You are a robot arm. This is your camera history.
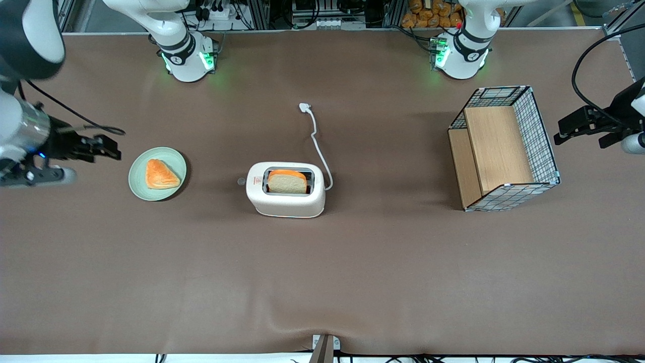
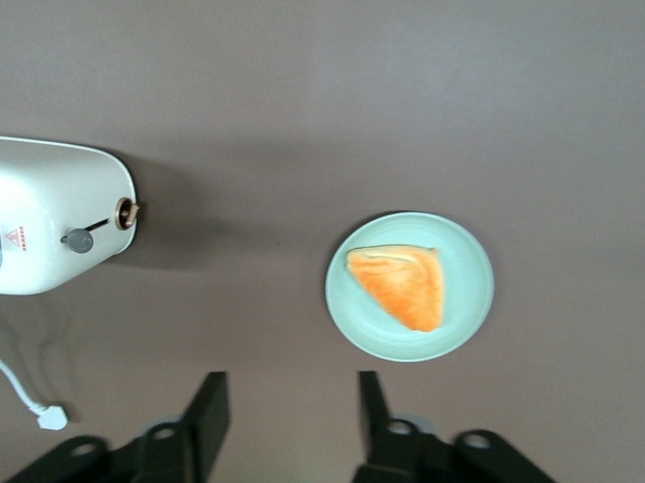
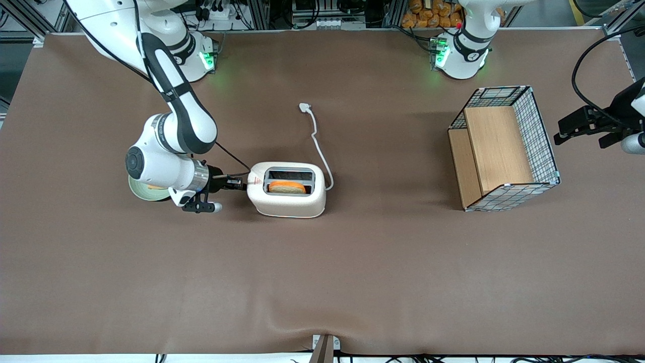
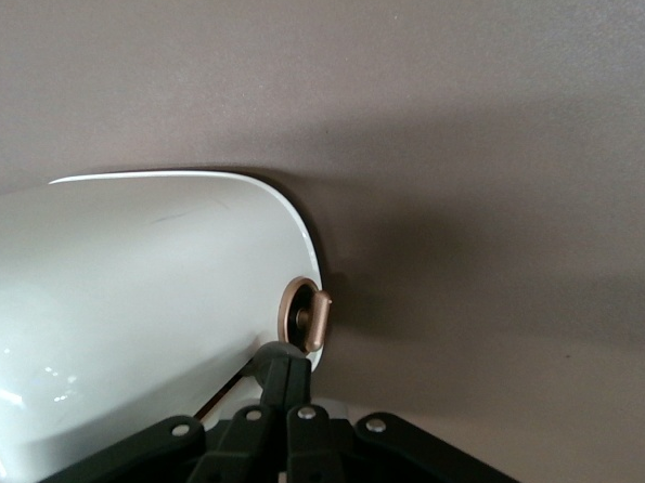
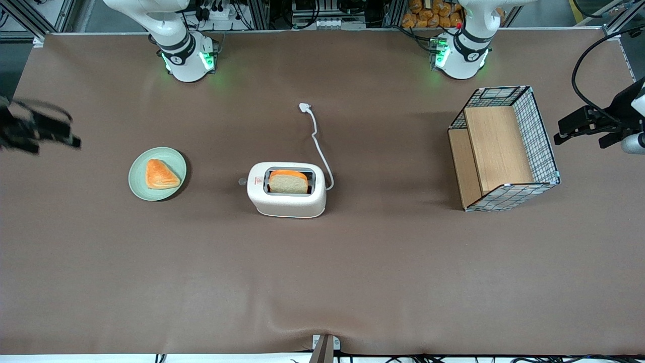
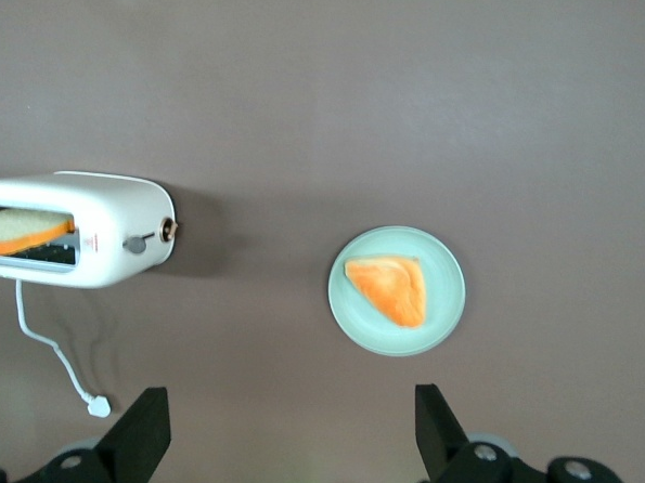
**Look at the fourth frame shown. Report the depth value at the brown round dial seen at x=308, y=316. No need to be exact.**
20 centimeters

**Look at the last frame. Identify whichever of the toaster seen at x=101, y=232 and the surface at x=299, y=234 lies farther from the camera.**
the surface at x=299, y=234

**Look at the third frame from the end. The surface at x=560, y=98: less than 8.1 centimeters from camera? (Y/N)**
N

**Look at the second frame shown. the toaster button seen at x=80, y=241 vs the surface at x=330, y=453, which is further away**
the surface at x=330, y=453

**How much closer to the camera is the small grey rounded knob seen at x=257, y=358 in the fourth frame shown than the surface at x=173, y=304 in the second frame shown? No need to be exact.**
41 centimeters

